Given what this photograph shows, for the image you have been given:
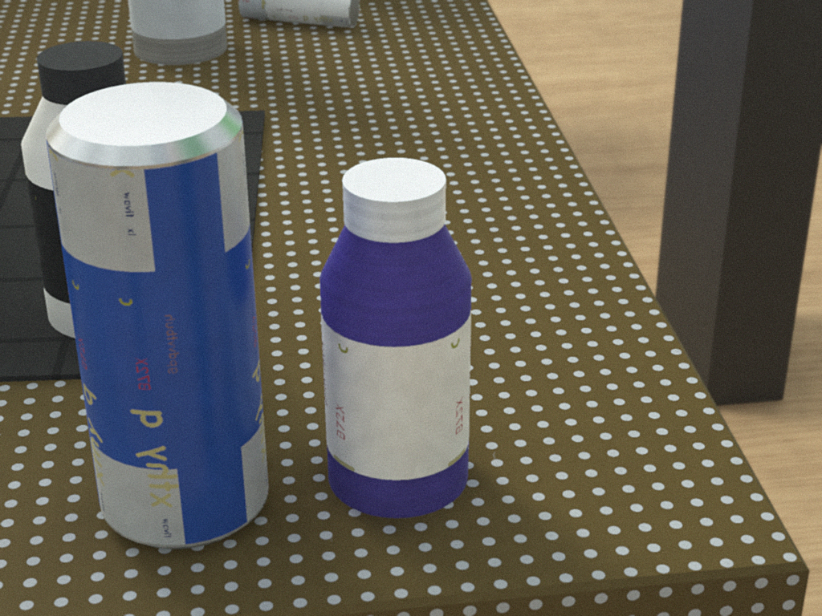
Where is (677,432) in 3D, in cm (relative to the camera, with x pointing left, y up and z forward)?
(-9.1, -4.3, 48.6)

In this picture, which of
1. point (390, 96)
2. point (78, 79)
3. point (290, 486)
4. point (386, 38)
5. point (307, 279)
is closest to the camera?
point (290, 486)

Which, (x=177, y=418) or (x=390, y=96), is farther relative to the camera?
(x=390, y=96)

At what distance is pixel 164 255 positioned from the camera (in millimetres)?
379

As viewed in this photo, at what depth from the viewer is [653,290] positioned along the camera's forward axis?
2.156m

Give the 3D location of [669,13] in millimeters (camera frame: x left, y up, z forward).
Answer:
(-598, 681, 3278)

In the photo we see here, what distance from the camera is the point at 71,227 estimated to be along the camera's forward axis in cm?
38.3

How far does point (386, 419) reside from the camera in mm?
428

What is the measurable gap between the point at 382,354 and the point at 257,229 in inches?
8.55

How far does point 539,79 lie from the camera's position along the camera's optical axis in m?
2.918

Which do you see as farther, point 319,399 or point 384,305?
point 319,399

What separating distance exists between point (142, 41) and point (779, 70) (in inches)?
40.87

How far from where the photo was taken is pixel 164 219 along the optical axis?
14.74 inches

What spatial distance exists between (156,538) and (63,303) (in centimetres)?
13.7

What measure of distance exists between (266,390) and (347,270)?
0.110m

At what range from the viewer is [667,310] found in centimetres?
201.9

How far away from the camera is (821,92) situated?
1.670 meters
